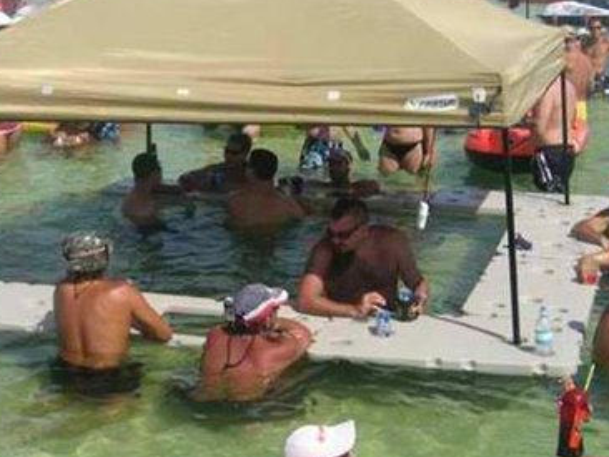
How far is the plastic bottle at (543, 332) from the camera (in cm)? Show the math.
Opposite edges: (545, 306), (542, 353)
True size ≈ 28.2 cm
Apparent size = √((545 − 542)² + (353 − 306)²) = 47 px
Focal length ≈ 1160 px
Distance from the camera = focal length × true size ÷ apparent size = 1160 × 28.2 ÷ 47 = 696.0 cm
